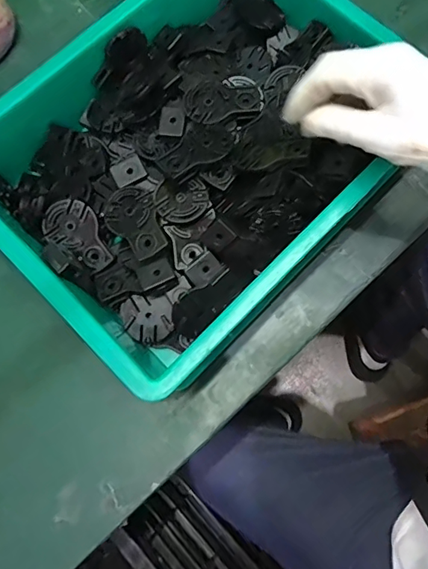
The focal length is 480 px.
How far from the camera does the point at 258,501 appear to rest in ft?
1.92

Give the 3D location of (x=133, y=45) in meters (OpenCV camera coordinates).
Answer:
(-0.069, -0.210, 0.421)

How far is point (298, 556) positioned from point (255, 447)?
12.4cm

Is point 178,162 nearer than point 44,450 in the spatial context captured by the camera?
Yes

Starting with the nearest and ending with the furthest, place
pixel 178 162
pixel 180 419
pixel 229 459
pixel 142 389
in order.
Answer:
pixel 142 389, pixel 178 162, pixel 180 419, pixel 229 459

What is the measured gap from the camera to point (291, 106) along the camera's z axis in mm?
310

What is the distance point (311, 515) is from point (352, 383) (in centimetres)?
58.1

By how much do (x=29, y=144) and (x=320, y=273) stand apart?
0.28 meters

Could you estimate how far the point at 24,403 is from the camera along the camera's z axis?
1.427ft

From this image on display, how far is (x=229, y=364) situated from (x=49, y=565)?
0.20 metres

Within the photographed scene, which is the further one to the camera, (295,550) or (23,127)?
(295,550)

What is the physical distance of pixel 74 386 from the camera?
0.43 metres

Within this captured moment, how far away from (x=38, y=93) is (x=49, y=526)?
354mm

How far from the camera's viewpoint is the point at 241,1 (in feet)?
1.43

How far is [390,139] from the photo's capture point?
0.929ft

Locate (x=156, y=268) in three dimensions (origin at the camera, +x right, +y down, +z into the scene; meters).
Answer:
(-0.043, -0.013, 0.380)

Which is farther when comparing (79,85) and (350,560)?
(350,560)

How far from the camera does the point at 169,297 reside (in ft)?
1.29

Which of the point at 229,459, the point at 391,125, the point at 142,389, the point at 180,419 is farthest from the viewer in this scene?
the point at 229,459

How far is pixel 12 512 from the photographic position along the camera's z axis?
1.360ft

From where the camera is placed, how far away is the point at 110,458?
41.5 centimetres

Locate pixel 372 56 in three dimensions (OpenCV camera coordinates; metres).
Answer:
(0.100, -0.144, 0.285)
